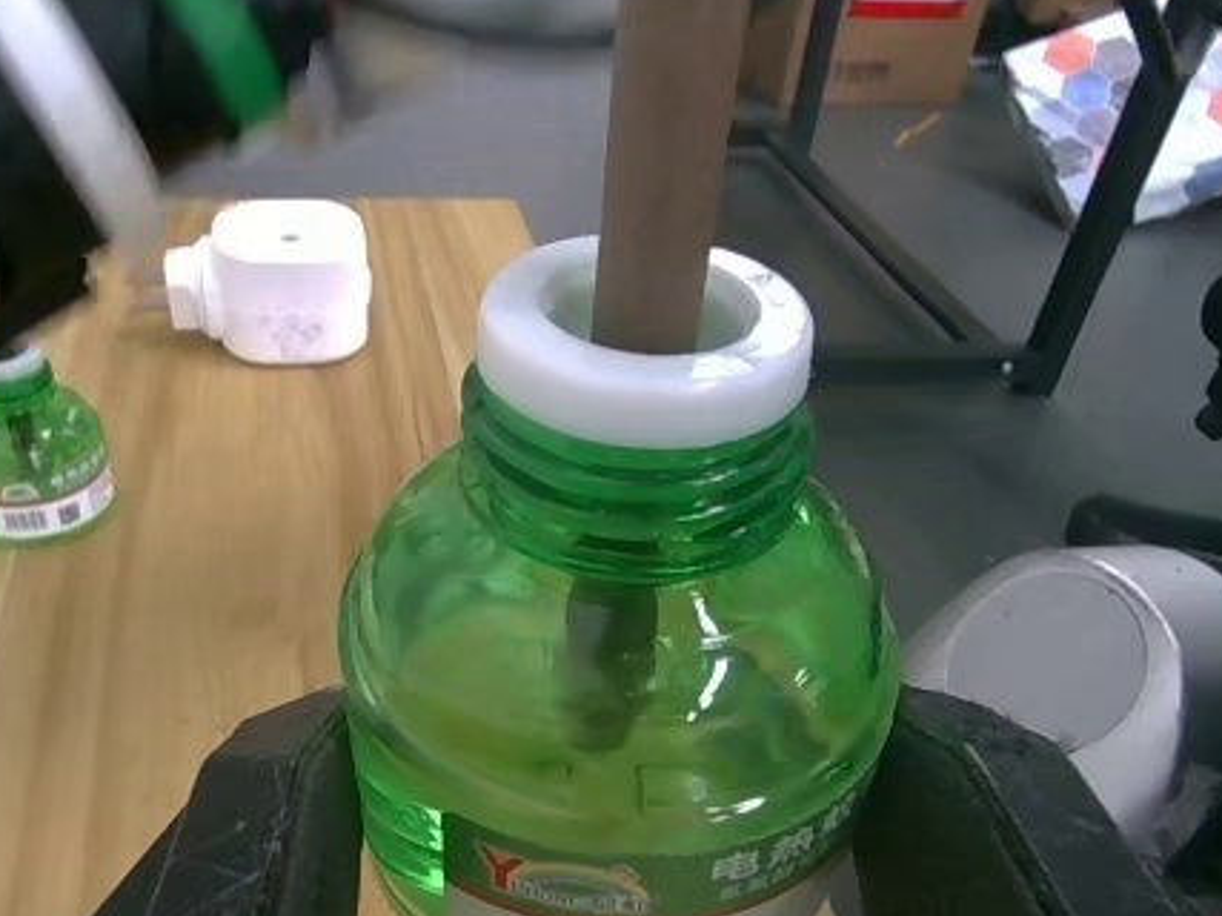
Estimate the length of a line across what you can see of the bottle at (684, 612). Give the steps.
Physical size ≈ 3.9 cm
Edges: (343, 665), (875, 583)
Size in pixels = √((875 - 343)² + (665 - 583)²) = 538 px
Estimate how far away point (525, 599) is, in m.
0.077
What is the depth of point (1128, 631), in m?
0.289
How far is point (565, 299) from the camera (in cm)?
7.5
